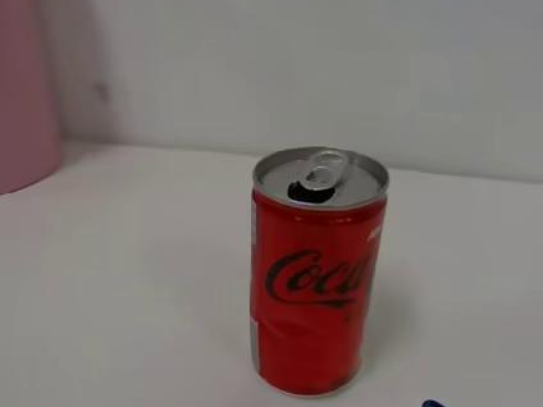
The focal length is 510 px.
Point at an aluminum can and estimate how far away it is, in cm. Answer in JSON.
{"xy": [315, 239], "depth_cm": 18.2}
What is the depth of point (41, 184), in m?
0.422
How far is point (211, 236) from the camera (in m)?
0.348
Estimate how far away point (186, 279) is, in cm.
30.8
